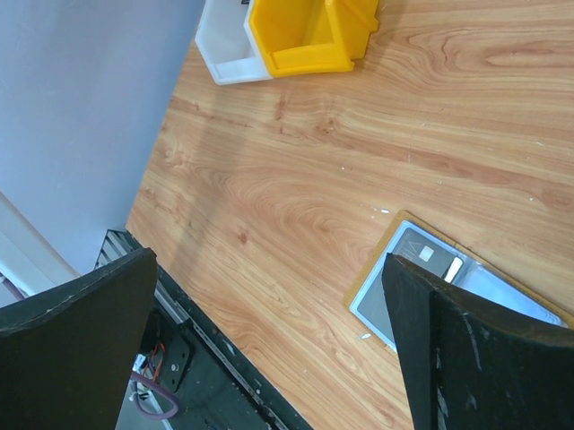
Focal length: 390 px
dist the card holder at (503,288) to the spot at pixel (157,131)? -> ~692 mm
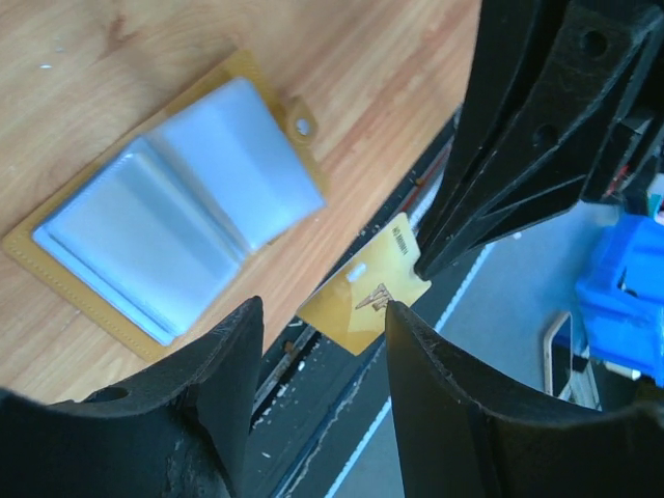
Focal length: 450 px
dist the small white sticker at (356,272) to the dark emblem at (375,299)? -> ~17 mm
